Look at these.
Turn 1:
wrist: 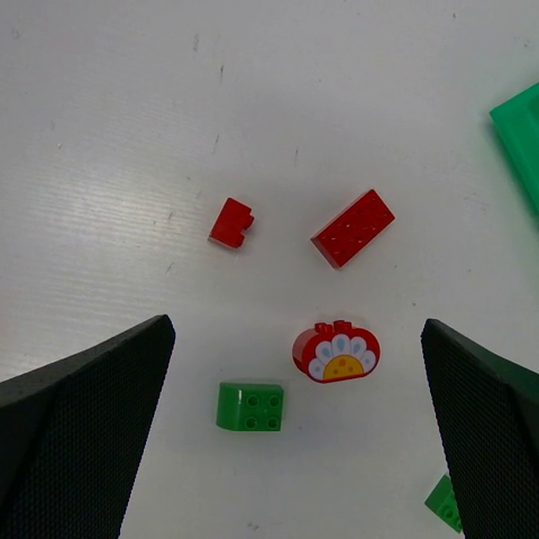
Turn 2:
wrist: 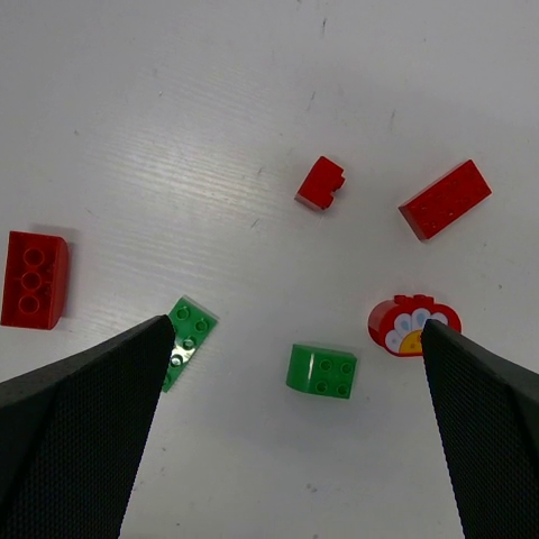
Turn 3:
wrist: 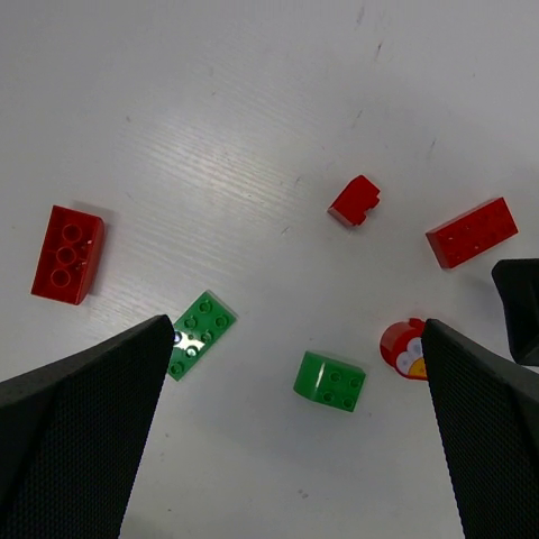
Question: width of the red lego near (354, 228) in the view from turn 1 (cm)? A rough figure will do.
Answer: About 3 cm.

